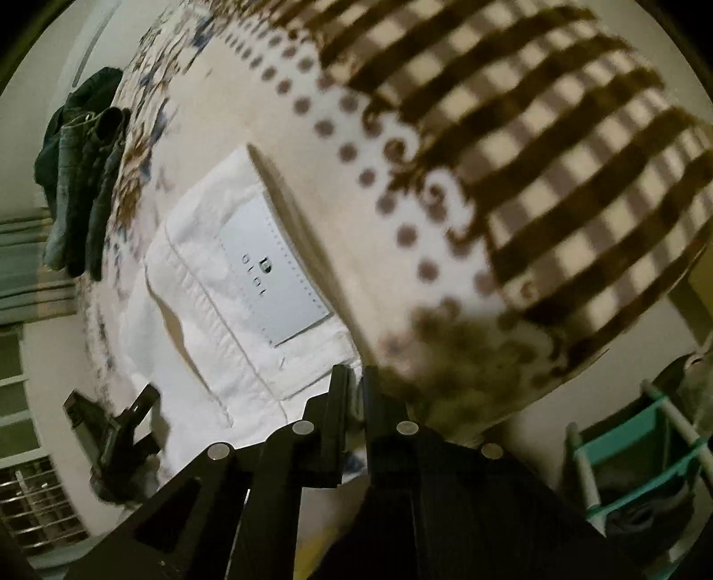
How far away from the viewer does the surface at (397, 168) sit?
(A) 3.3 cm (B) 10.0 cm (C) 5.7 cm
(B) 10.0 cm
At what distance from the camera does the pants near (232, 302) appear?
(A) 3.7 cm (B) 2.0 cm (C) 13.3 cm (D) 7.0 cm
(C) 13.3 cm
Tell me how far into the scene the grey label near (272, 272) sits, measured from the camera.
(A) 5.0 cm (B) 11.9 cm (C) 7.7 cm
(B) 11.9 cm
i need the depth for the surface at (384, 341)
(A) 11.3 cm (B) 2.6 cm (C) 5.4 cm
(A) 11.3 cm
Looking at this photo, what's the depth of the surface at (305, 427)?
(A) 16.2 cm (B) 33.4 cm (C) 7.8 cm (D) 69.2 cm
(C) 7.8 cm
